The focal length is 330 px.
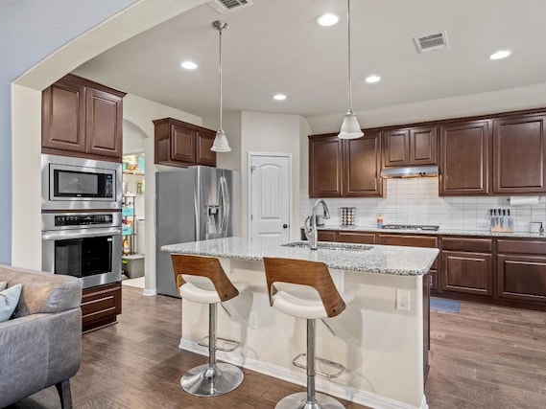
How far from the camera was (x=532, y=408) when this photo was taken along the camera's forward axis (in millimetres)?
2010

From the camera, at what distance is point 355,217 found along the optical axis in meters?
5.40

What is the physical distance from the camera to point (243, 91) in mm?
4243

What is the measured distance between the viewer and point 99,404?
207 cm

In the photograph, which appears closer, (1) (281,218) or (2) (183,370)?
(2) (183,370)

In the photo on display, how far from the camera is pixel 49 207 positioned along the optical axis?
2.81 m

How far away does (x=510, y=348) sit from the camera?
9.35 ft

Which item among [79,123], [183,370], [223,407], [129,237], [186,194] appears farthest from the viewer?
[129,237]

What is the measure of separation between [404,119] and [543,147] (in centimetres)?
175

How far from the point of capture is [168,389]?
2244 mm

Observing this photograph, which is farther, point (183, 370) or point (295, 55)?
point (295, 55)

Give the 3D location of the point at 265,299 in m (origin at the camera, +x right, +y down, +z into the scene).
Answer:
(-0.06, 0.73, 2.50)

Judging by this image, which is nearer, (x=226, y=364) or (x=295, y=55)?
(x=226, y=364)

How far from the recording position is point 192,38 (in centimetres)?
289

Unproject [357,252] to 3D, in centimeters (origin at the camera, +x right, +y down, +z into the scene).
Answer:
(63, 36, 241)

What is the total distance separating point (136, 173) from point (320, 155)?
3841mm

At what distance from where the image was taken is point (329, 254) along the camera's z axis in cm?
228

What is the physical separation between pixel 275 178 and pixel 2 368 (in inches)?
158

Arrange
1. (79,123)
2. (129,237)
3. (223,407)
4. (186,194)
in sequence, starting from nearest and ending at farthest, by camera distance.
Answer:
(223,407)
(79,123)
(186,194)
(129,237)

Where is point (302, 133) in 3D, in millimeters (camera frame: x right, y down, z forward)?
(506, -1203, 5507)

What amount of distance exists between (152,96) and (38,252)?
2.58 meters

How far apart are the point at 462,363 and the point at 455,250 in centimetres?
197

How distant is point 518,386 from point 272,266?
6.53 feet
